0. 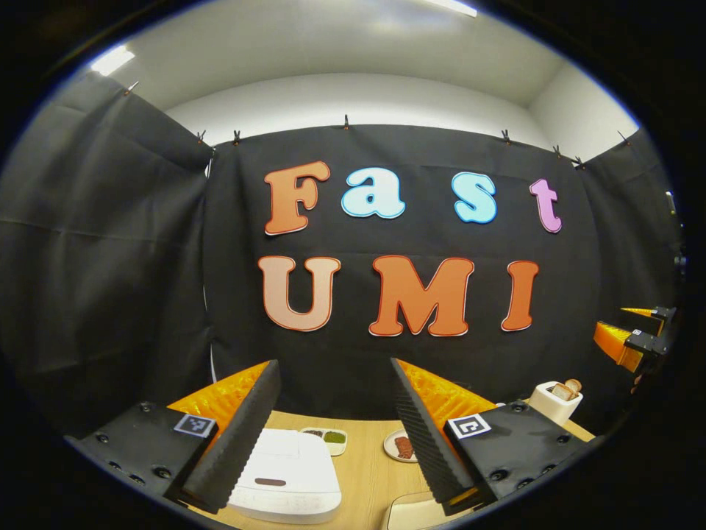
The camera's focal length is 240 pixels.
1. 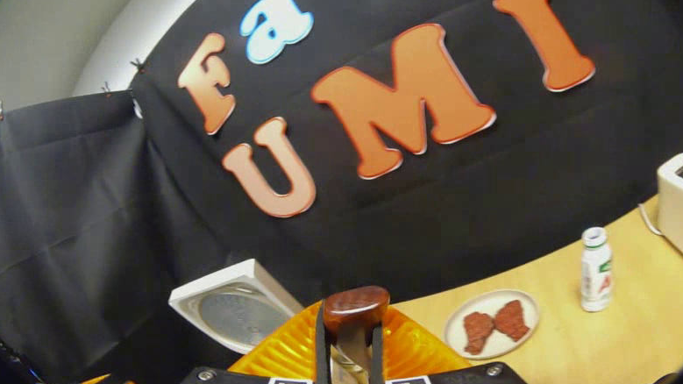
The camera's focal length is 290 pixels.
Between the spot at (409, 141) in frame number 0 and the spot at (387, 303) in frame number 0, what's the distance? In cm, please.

approx. 77.7cm

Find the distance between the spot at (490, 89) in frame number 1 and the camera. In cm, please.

approx. 54.0cm

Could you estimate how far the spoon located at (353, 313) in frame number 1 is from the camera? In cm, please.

approx. 11.0cm

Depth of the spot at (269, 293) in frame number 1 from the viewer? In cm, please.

approx. 36.9cm

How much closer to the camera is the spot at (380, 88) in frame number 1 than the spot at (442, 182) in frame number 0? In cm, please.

20.4cm

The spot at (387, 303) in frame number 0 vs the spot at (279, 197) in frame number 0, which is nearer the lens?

the spot at (387, 303) in frame number 0

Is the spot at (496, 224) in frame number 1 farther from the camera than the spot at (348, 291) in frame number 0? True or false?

false

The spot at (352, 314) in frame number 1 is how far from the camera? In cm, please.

approx. 11.0cm

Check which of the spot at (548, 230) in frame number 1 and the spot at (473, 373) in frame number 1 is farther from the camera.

the spot at (548, 230) in frame number 1

